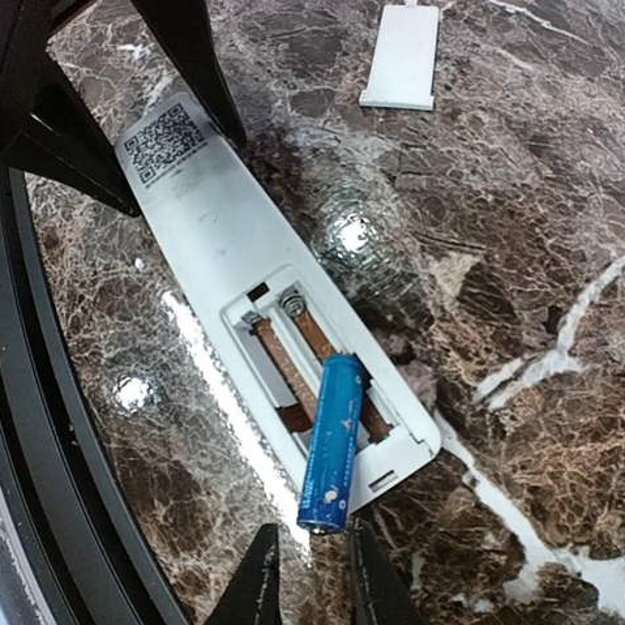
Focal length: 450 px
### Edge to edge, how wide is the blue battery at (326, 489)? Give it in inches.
My estimate is 0.4 in.

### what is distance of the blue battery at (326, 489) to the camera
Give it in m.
It's 0.092 m away.

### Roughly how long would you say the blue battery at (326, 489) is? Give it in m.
0.043 m or so.

